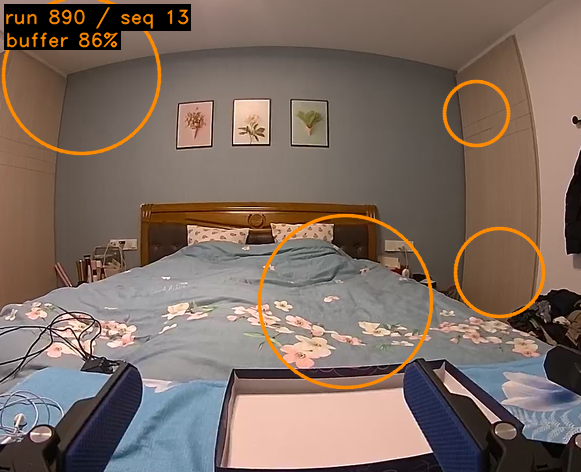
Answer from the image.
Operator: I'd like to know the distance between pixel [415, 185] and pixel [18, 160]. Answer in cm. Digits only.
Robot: 318
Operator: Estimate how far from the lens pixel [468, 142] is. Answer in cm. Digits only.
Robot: 246
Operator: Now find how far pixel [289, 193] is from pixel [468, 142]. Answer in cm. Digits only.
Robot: 163
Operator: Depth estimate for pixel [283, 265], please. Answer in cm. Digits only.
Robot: 192
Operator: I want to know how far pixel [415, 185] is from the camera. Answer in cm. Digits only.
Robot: 251
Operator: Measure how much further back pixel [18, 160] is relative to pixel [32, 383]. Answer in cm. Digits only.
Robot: 151
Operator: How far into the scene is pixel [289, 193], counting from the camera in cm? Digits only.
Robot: 246
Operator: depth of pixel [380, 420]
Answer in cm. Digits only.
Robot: 31
